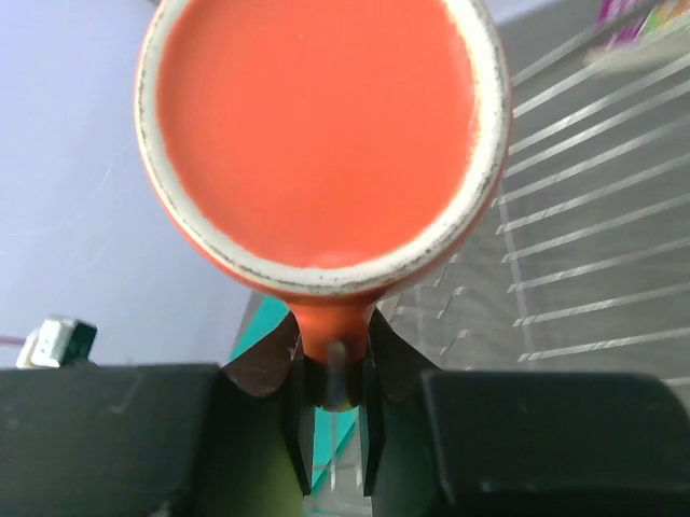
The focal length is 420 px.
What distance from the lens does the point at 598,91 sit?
0.407 metres

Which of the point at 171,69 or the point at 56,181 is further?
the point at 56,181

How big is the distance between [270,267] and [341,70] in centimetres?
3.2

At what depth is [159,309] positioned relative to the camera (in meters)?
0.728

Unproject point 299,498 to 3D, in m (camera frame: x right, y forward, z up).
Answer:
(-0.010, 0.085, -0.049)

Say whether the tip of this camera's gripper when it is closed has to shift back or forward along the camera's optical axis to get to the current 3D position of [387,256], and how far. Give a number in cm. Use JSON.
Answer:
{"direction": "back", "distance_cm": 8.4}

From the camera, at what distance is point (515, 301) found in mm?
397

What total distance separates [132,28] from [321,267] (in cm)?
80.6

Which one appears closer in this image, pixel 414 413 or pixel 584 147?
pixel 414 413

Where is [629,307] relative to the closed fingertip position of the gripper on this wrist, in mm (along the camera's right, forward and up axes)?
(222, 175, -20)

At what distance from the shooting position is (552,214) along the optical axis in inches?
15.70

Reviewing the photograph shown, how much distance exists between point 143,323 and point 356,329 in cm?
72.2

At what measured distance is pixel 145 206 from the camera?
708 mm

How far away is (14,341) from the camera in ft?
1.974

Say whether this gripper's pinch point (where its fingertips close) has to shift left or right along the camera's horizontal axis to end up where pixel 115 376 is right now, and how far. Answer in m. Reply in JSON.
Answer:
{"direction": "left", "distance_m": 0.016}

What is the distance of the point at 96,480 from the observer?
2.9cm

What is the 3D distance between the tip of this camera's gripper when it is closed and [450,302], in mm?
324

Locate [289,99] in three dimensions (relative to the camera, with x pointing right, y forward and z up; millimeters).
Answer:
(-9, 63, 24)

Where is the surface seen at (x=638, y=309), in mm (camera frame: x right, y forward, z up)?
(223, 319, -39)

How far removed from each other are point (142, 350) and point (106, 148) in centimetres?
33.9

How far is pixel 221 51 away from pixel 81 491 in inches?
2.28

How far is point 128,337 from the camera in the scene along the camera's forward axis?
0.700 meters

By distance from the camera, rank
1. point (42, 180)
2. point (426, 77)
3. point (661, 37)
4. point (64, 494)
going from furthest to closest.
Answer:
point (42, 180)
point (661, 37)
point (426, 77)
point (64, 494)

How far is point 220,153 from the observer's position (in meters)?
0.064

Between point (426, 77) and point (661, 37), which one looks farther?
point (661, 37)

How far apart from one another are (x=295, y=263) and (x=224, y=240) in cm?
1.2

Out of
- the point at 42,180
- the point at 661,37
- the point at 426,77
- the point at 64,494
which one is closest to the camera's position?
the point at 64,494
